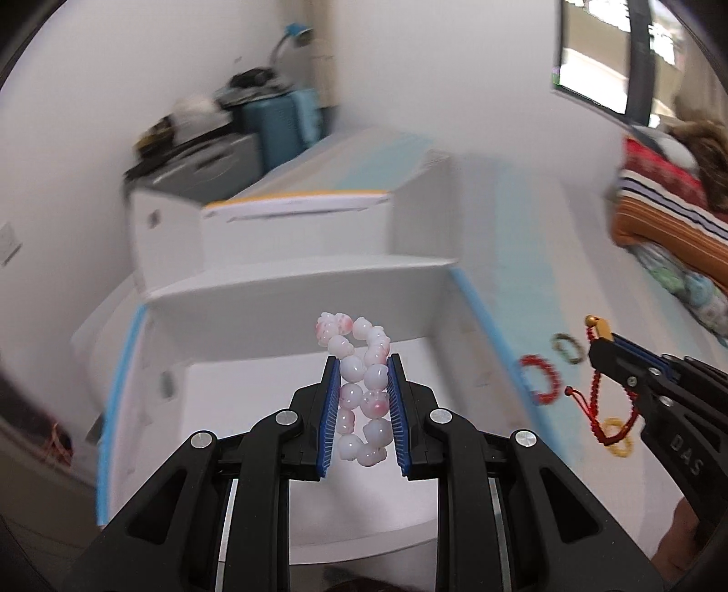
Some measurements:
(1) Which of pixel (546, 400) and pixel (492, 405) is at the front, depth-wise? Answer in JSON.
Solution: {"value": "pixel (492, 405)"}
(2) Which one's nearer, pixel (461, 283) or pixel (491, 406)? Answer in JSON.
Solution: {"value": "pixel (491, 406)"}
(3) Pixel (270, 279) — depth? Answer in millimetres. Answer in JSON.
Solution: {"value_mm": 254}
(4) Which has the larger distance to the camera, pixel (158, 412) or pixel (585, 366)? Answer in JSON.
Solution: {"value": "pixel (585, 366)"}
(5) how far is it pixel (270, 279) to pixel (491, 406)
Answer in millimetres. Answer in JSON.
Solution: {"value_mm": 238}
